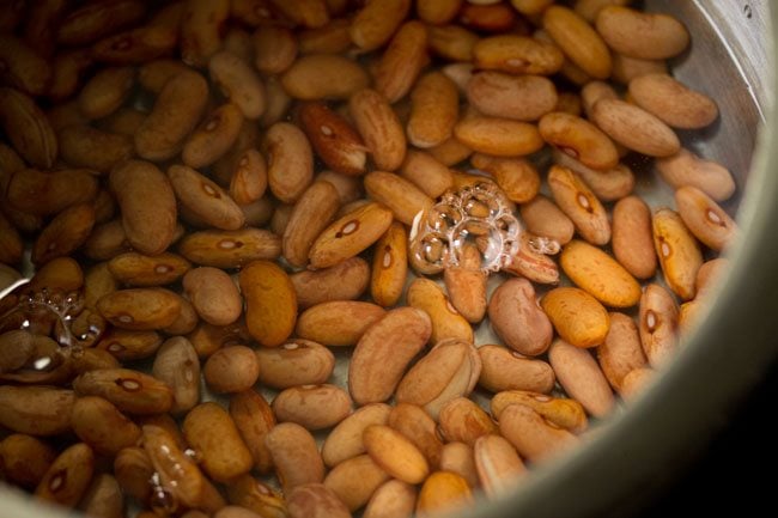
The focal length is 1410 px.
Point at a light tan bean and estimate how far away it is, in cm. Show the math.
Position in the image: (230, 247)
Edges: (178, 249), (280, 244)
Apparent size = sqrt((280 - 178)**2 + (249 - 244)**2) = 102 px
Real size ~ 1.6 cm
Depth = focal length * real size / apparent size = 1410 * 1.6 / 102 = 22.1 cm
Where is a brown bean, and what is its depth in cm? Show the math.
Position in the image: (312, 406)
Edges: (272, 406), (351, 404)
Apparent size = sqrt((351 - 272)**2 + (406 - 404)**2) = 79 px
Real size ~ 1.1 cm
Depth = focal length * real size / apparent size = 1410 * 1.1 / 79 = 19.6 cm
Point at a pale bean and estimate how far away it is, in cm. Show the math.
Position in the image: (642, 32)
Edges: (595, 22), (688, 43)
Apparent size = sqrt((688 - 595)**2 + (43 - 22)**2) = 95 px
Real size ~ 1.5 cm
Depth = focal length * real size / apparent size = 1410 * 1.5 / 95 = 22.3 cm
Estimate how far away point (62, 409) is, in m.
0.200
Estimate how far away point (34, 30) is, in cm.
22.5
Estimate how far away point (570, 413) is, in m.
0.200
